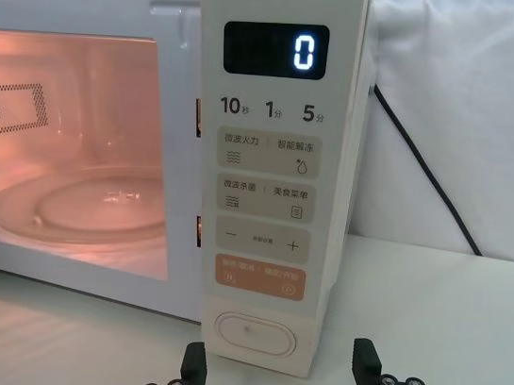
Say which is nearer to the lens: the display near (x=276, y=49) or the button near (x=254, y=334). -> the display
longest dimension the display near (x=276, y=49) -> about 5.1 cm
Can you estimate how far the button near (x=254, y=334) is from the display near (x=276, y=49)? -> about 17.5 cm
